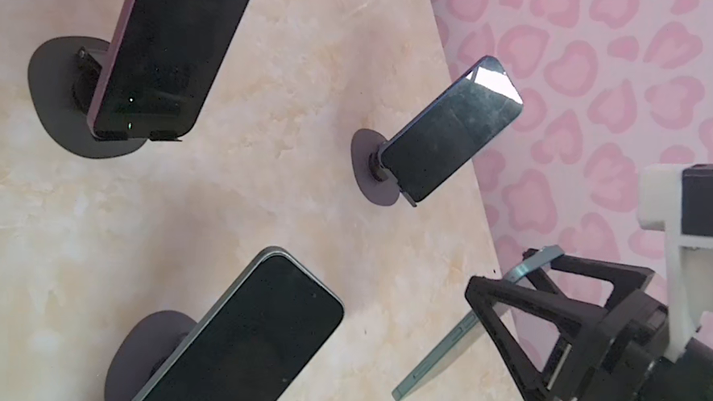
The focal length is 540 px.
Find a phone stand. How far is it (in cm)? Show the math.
Location: (375, 183)
Opposite edges: (361, 129), (383, 206)
Span in the image = sqrt((383 - 361)^2 + (206 - 129)^2) = 80 px
Real span: about 8.3 cm
Distance = focal length * real span / span in the image = 540 * 8.3 / 80 = 56.0 cm
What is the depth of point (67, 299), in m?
0.33
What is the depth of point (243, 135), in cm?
46.9
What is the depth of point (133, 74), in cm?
30.7
